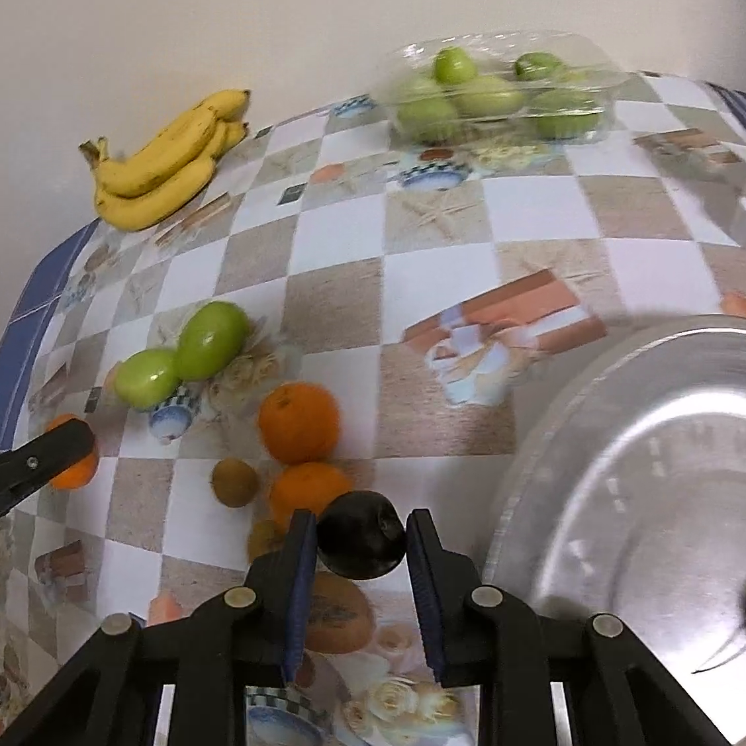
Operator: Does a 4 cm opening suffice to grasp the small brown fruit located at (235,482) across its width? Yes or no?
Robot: yes
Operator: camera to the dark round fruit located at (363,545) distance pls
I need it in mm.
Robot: 112 mm, roughly.
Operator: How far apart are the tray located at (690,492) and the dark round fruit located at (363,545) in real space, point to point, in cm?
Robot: Looks like 14.2 cm.
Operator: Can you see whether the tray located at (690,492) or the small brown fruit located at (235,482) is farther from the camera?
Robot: I think the small brown fruit.
